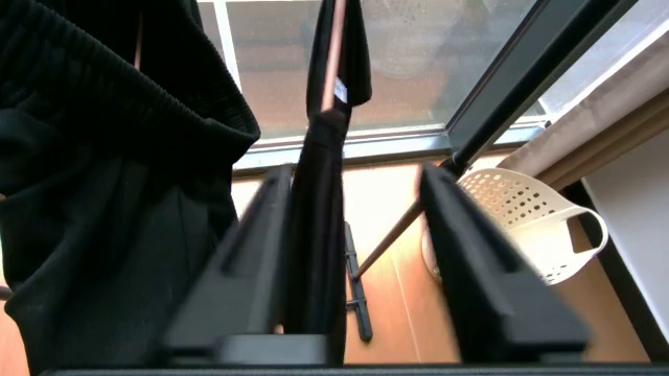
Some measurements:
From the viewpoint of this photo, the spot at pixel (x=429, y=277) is 117.1 centimeters away.
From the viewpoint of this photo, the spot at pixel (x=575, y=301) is 114.6 centimeters away.
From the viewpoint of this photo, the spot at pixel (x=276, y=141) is 127.7 centimeters away.
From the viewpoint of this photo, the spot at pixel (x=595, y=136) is 89.0 centimeters away.
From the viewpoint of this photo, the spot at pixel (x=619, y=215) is 110.5 centimeters away.
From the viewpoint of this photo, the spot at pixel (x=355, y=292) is 110.3 centimeters away.
